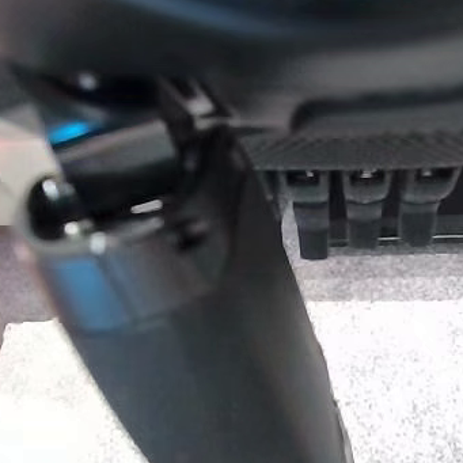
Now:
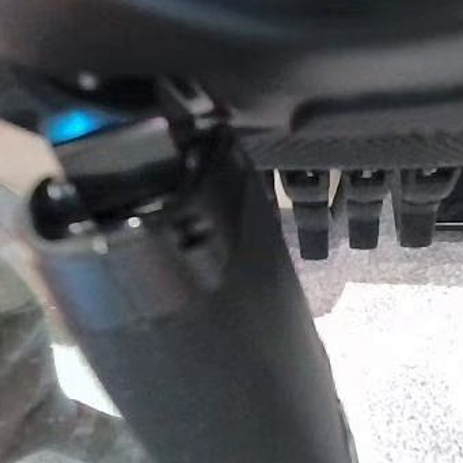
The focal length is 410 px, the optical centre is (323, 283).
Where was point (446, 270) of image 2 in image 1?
[369, 285]
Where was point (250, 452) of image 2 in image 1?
on the gripper
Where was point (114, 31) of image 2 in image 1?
on the gripper
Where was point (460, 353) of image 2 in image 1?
[383, 370]
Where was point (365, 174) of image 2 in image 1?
on the gripper
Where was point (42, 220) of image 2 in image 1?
on the gripper
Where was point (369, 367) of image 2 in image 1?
hidden
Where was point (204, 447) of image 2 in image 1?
on the gripper
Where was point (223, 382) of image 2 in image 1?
on the gripper
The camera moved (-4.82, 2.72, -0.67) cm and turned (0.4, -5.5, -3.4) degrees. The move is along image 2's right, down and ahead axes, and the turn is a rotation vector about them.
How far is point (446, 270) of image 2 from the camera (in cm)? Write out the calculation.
Match in image 1: (369, 285)
Lens distortion: small
Without the rotation = (369, 285) rotated by (-0.4, 5.5, 3.4) degrees = (409, 292)
Disparity in x = 409 - 446 = -37 px
Pixels from centre = 409 - 323 = 86 px
Depth = (focal length * move right - pixels from centre * move ahead) / disparity = (410 * (-4.82) - 86 * (-0.67)) / (-37) = (-1976.2 - (-57.62)) / (-37) = -1918.58 / (-37) = 51.9 cm
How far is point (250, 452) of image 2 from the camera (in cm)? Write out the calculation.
Match in image 1: it moves with the camera, so can't triangulate
Estimated depth: about 7.8 cm
